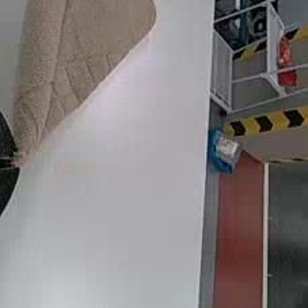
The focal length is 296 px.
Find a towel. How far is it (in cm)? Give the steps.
Pixel: (76, 61)
Edge pixels: (24, 19), (95, 86)
Size in pixels = sqrt((95 - 24)^2 + (86 - 19)^2) = 98 px
True size ≈ 9.8 cm
Depth = focal length * true size / size in pixels = 296 * 9.8 / 98 = 29.6 cm
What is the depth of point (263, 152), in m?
2.481
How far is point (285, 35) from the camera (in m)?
2.124
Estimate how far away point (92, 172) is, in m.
0.327
